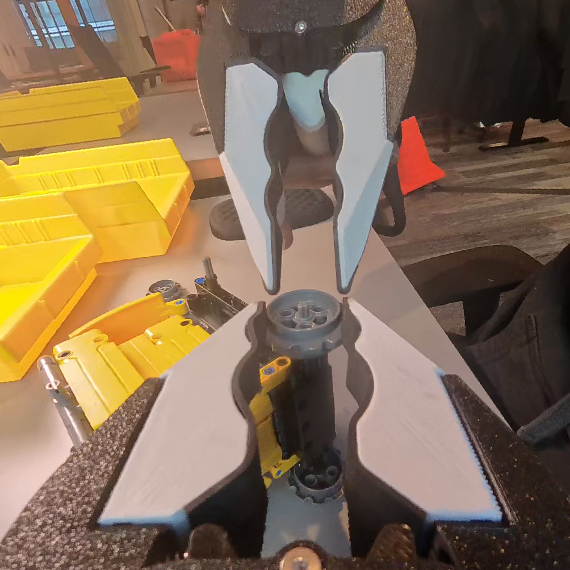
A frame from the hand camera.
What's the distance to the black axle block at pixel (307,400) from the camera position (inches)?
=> 6.4
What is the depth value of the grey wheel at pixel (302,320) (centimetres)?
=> 13.7
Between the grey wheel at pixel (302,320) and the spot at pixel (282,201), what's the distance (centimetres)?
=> 8.5
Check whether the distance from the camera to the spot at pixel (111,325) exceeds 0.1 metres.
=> yes
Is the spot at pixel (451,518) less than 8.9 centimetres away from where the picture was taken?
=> yes
